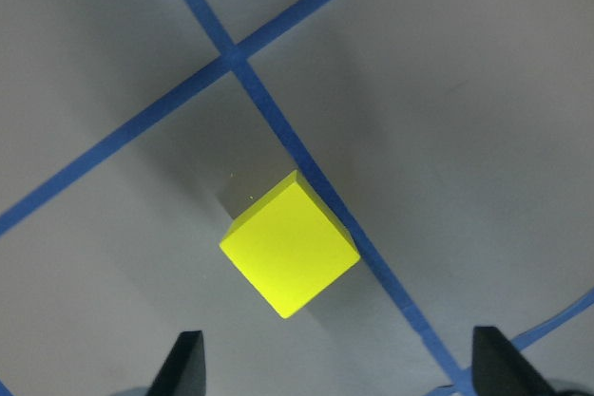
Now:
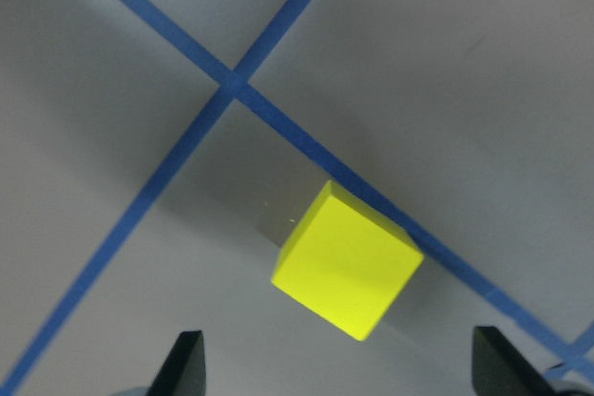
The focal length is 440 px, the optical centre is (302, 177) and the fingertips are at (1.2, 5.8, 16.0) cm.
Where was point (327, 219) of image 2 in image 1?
[284, 203]
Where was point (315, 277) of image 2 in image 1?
[259, 251]
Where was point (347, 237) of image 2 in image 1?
[298, 224]
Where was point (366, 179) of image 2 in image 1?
[328, 178]
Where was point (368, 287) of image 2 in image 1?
[303, 272]
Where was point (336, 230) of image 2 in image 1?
[290, 215]
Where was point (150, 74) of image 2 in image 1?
[158, 25]
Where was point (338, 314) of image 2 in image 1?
[271, 290]
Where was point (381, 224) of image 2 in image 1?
[331, 220]
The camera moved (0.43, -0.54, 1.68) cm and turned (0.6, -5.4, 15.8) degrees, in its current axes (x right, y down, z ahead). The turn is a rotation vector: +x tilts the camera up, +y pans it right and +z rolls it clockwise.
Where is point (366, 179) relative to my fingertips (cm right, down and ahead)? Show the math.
Match in image 1: (328, 178)
Lens distortion: small
With the camera's turn undone = (328, 178) rotated by (-0.6, 5.4, -15.8) degrees = (369, 170)
Parallax in y = 170 - 179 = -9 px, too small to triangulate
Estimated depth ~ 24.1 cm
Right of the camera = (x - centre x) * depth / focal length = (366 - 302) * 24.1 / 440 = 3.5 cm
Down from the camera = (y - centre y) * depth / focal length = (179 - 177) * 24.1 / 440 = 0.1 cm
From the fingertips = (right, down, depth) - fingertips = (3.5, 0.1, 24.1) - (1.2, 5.8, 16.0) = (2.3, -5.7, 8.1) cm
Would closing now pinch that exact spot? no
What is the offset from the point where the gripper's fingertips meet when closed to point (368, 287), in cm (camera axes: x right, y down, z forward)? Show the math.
Match in image 1: (303, 272)
Lens distortion: small
With the camera's turn undone = (303, 272) rotated by (-0.6, 5.4, -15.8) degrees = (371, 268)
Parallax in y = 268 - 287 = -19 px
Pixels from centre = 268 - 177 = 91 px
Depth = (focal length * move down - pixels from centre * move ahead) / parallax = (440 * (-0.54) - 91 * 1.68) / (-19) = (-237.6 - 152.88) / (-19) = -390.48 / (-19) = 20.6 cm
Right of the camera = (x - centre x) * depth / focal length = (368 - 302) * 20.6 / 440 = 3.1 cm
Down from the camera = (y - centre y) * depth / focal length = (287 - 177) * 20.6 / 440 = 5.2 cm
From the fingertips = (right, down, depth) - fingertips = (3.1, 5.2, 20.6) - (1.2, 5.8, 16.0) = (1.9, -0.6, 4.6) cm
Would closing now pinch that exact spot? no
